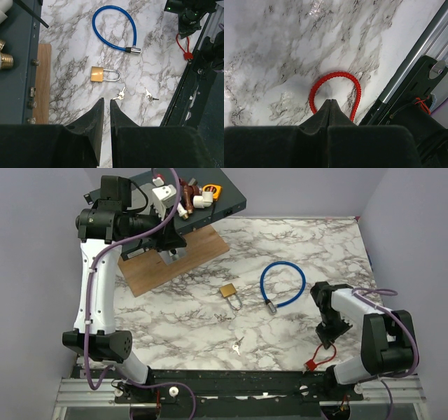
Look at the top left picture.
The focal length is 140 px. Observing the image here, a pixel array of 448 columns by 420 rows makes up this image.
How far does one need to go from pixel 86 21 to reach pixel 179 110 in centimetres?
52.9

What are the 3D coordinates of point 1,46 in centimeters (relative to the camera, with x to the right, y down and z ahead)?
(-14.6, -5.1, 17.7)

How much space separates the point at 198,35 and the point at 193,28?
0.167 metres

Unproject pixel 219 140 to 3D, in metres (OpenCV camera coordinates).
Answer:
(0.435, 0.224, 0.557)

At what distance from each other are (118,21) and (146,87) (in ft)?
1.009

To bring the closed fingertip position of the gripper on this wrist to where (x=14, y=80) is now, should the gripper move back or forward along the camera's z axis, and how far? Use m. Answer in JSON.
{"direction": "forward", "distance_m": 0.037}

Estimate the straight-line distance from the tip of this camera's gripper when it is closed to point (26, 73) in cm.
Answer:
12.9

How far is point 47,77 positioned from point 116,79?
0.254m

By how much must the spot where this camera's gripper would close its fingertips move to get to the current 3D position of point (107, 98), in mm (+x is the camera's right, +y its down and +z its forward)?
(-14, 28, 368)

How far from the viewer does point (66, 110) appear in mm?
485

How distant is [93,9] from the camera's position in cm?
58.1

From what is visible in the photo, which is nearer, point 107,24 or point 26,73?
point 26,73

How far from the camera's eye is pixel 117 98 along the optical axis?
0.522 m

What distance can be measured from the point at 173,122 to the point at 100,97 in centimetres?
30.7

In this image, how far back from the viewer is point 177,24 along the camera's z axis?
639mm

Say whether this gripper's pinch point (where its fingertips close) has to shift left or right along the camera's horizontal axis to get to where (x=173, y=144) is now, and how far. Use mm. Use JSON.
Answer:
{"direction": "right", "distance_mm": 20}

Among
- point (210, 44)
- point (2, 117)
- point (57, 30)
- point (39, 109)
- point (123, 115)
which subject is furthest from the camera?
point (210, 44)

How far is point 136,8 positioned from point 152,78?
0.331 meters

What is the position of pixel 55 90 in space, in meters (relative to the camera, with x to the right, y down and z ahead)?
(-0.208, 0.016, 0.492)

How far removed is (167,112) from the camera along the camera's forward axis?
0.548 metres

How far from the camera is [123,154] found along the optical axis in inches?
1.25

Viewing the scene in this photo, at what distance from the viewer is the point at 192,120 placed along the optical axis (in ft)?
1.820

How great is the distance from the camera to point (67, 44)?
1.744 ft

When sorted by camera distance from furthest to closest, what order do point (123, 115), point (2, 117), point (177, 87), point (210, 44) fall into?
point (210, 44) → point (177, 87) → point (2, 117) → point (123, 115)

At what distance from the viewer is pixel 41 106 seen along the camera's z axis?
1.518 feet

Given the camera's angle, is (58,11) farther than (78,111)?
Yes

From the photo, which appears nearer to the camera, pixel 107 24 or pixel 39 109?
pixel 39 109
